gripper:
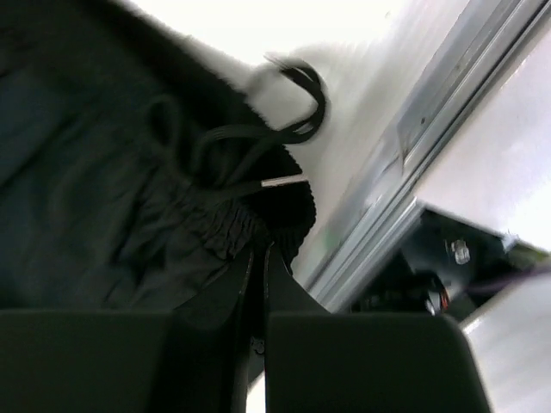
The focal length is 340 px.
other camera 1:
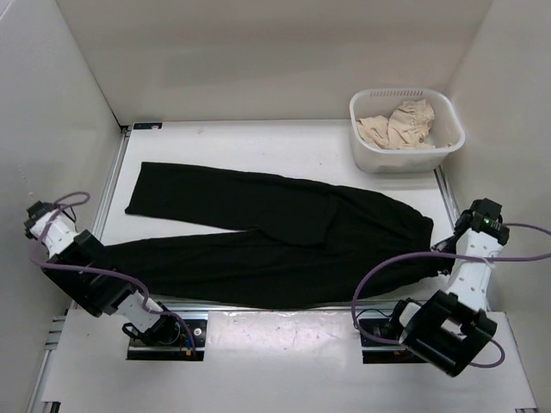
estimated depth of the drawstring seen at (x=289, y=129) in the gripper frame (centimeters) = 19.2
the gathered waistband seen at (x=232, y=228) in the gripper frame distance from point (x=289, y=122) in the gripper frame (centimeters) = 7.2
